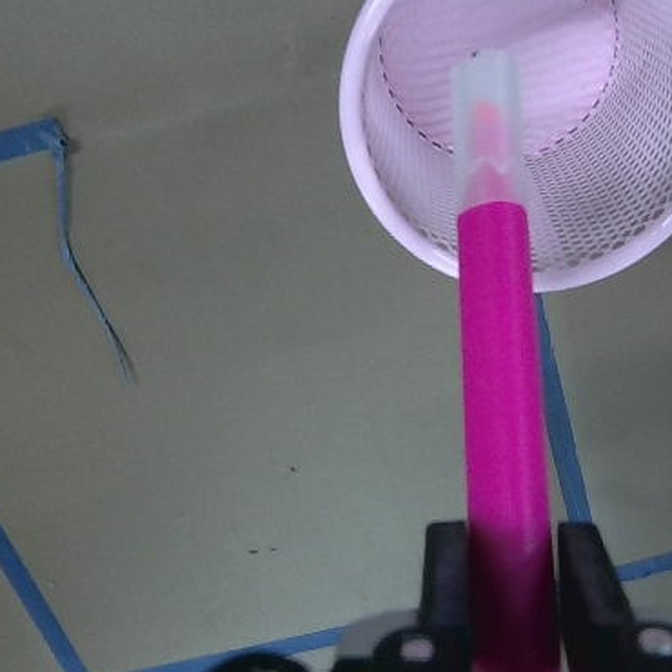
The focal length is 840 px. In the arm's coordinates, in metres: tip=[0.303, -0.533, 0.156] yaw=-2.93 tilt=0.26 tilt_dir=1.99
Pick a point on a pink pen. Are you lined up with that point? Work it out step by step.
Pink pen: at (509, 522)
Where the gripper would land: (512, 576)
Offset right in the picture ≈ -0.002 m
Offset up in the picture ≈ 0.021 m
Picture right, in the arm's axes = (cos(yaw), sin(yaw)) = (cos(-2.93), sin(-2.93)) = (-0.978, -0.210)
Picture up, in the arm's axes = (-sin(yaw), cos(yaw)) = (0.210, -0.978)
Move = offset right × picture right + offset up × picture up = -0.002 × (-0.978, -0.210) + 0.021 × (0.210, -0.978) = (0.006, -0.020) m
Goal = tip + move = (0.303, -0.533) + (0.006, -0.020) = (0.309, -0.553) m
Distance to move = √(0.006² + (-0.020)²) = 0.021 m
Lined up (within 0.02 m)? 0.021 ≥ 0.02, so no
